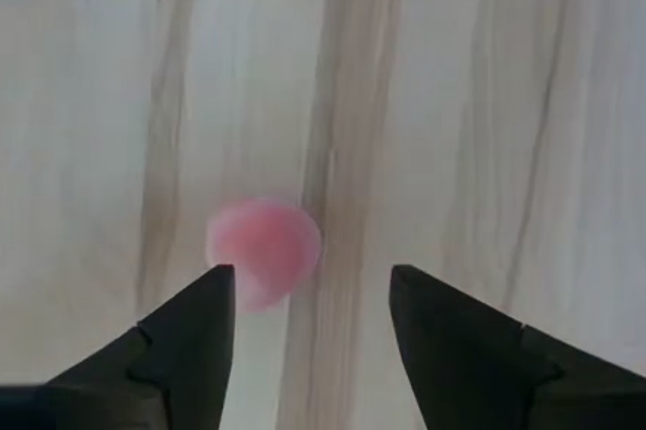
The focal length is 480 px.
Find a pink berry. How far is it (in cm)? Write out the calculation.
Position in the image: (263, 237)
Opposite edges: (235, 203), (294, 289)
Apparent size = sqrt((294 - 235)^2 + (289 - 203)^2) = 104 px
Physical size ≈ 3.2 cm
Distance = focal length * physical size / apparent size = 480 * 3.2 / 104 = 14.8 cm
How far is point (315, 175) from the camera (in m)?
0.145
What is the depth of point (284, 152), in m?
0.144
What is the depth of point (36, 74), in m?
0.137
